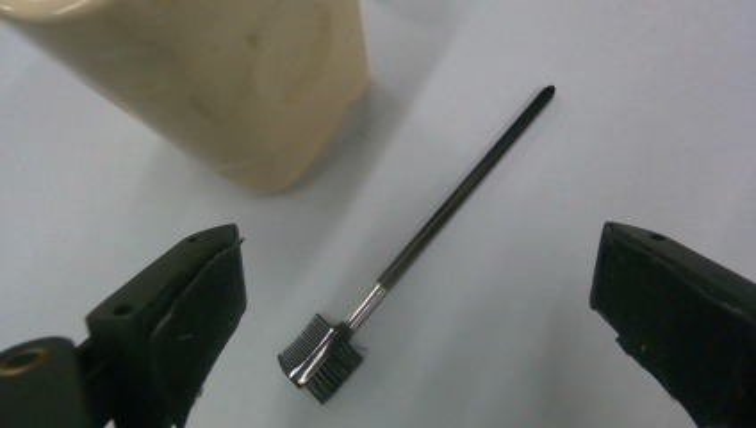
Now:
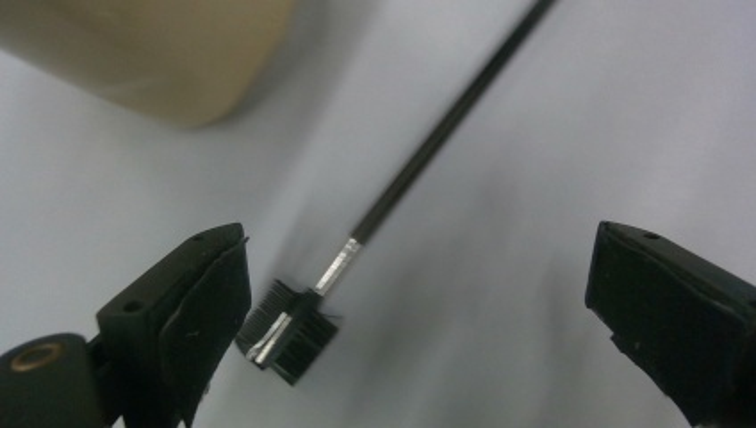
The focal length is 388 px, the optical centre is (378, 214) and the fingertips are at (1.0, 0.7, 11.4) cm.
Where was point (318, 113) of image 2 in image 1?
[357, 188]
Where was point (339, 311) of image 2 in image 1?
[365, 343]
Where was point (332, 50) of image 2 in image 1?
[371, 142]
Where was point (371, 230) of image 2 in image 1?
[395, 277]
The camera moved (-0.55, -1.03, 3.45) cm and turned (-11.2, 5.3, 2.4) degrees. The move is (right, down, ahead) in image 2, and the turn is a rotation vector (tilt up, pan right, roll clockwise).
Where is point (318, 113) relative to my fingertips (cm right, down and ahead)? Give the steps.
Match in image 1: (357, 188)
Lens distortion: small
With the camera's turn undone = (357, 188) rotated by (11.2, -5.3, -2.4) degrees = (317, 111)
Disparity in y = 111 − 113 = -2 px, too small to triangulate
Depth by eye ≈ 12.9 cm
Right of the camera = (x − centre x) × depth / focal length = (318 − 378) × 12.9 / 388 = -2.0 cm
Down from the camera = (y − centre y) × depth / focal length = (113 − 214) × 12.9 / 388 = -3.4 cm
Offset = (right, down, depth) − fingertips = (-2.0, -3.4, 12.9) − (1.0, 0.7, 11.4) = (-3.0, -4.1, 1.5) cm
If I closed now, would that point be between the fingertips? no
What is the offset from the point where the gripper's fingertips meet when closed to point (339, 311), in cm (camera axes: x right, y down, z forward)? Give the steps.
Match in image 1: (365, 343)
Lens distortion: small
With the camera's turn undone = (365, 343) rotated by (11.2, -5.3, -2.4) degrees = (334, 265)
Disparity in y = 265 − 311 = -46 px
Pixels from centre = 265 − 214 = 51 px
Depth = (focal length × move down − pixels from centre × move ahead) / disparity = (388 × (-1.03) − 51 × 3.45) / (-46) = (-399.64 − 175.95) / (-46) = -575.59 / (-46) = 12.5 cm
Right of the camera = (x − centre x) × depth / focal length = (339 − 378) × 12.5 / 388 = -1.3 cm
Down from the camera = (y − centre y) × depth / focal length = (311 − 214) × 12.5 / 388 = 3.1 cm
Offset = (right, down, depth) − fingertips = (-1.3, 3.1, 12.5) − (1.0, 0.7, 11.4) = (-2.3, 2.4, 1.1) cm
If I closed now, would that point be between the fingertips? no
